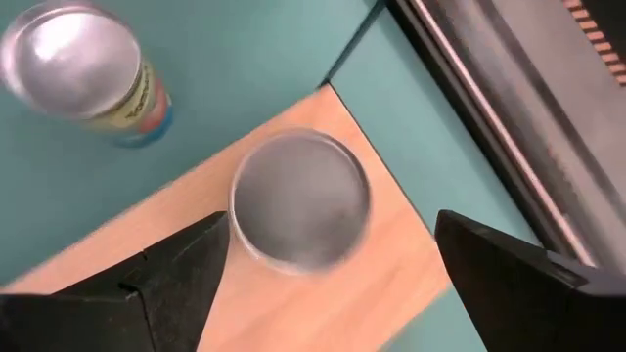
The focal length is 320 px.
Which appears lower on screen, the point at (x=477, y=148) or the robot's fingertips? the robot's fingertips
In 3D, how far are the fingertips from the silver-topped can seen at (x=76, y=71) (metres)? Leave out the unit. 0.168
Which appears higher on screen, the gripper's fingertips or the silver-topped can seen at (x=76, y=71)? the silver-topped can seen at (x=76, y=71)
